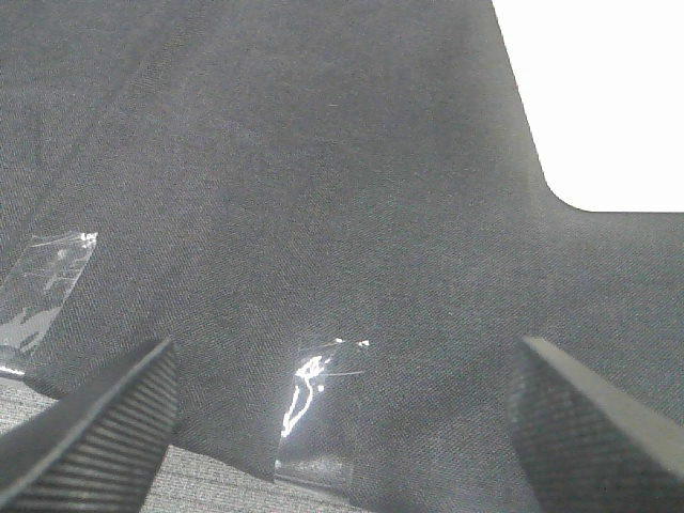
the surface at (390,348) or the surface at (55,97) nearer camera - The surface at (390,348)
the black table cloth at (322,192) z-depth - 0.429 m
the surface at (495,496) depth from viewpoint - 0.308 m
distance camera to the surface at (285,243) - 0.400 m
Euclidean the surface at (267,323)–the black table cloth at (322,192) - 0.120 m
depth to the surface at (250,418) - 0.328 m
range the surface at (55,97) to the surface at (425,222) - 0.346 m
est. distance the surface at (390,348) to the surface at (495,496) - 0.104 m
